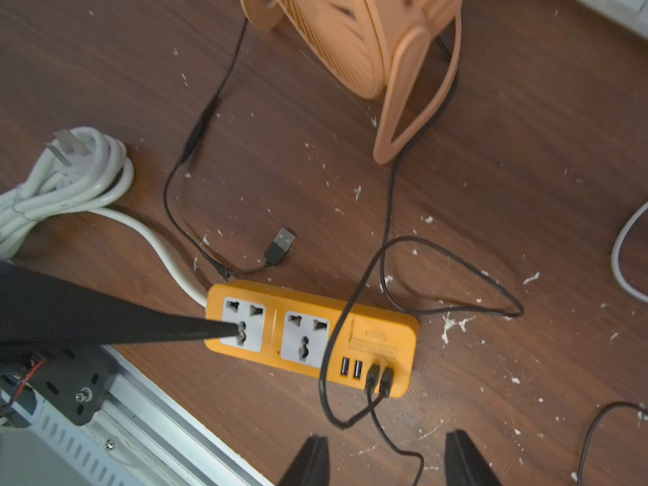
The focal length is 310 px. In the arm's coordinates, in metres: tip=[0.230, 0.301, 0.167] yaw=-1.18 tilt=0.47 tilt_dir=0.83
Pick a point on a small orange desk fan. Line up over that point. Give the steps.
Small orange desk fan: pixel (366, 43)
Spot straight below the gripper: (408, 348)
Offset right in the picture ≈ -0.014 m
Offset up in the picture ≈ 0.145 m
Picture right, in the arm's axes = (cos(yaw), sin(yaw)) = (cos(-1.18), sin(-1.18)) = (0.381, -0.925)
Picture up, in the arm's axes = (-sin(yaw), cos(yaw)) = (0.925, 0.381)
Move = offset right * picture right + offset up * picture up = -0.014 * (0.381, -0.925) + 0.145 * (0.925, 0.381) = (0.129, 0.068) m
Target = tip + move = (0.230, 0.301) + (0.129, 0.068) = (0.359, 0.369) m
Distance to move = sqrt(0.129^2 + 0.068^2) = 0.146 m
Lined up before moving (within 0.02 m)? 0.146 >= 0.02, so no
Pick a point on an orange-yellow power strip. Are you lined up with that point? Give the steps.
Orange-yellow power strip: pixel (308, 336)
Spot straight below the gripper: (408, 348)
Offset right in the picture ≈ -0.071 m
Offset up in the picture ≈ 0.004 m
Picture right, in the arm's axes = (cos(yaw), sin(yaw)) = (cos(-1.18), sin(-1.18)) = (0.381, -0.925)
Picture up, in the arm's axes = (-sin(yaw), cos(yaw)) = (0.925, 0.381)
Move = offset right * picture right + offset up * picture up = -0.071 * (0.381, -0.925) + 0.004 * (0.925, 0.381) = (-0.023, 0.067) m
Target = tip + move = (0.230, 0.301) + (-0.023, 0.067) = (0.207, 0.368) m
Distance to move = sqrt((-0.023)^2 + 0.067^2) = 0.071 m
Lined up (within 0.02 m)? 0.071 >= 0.02, so no
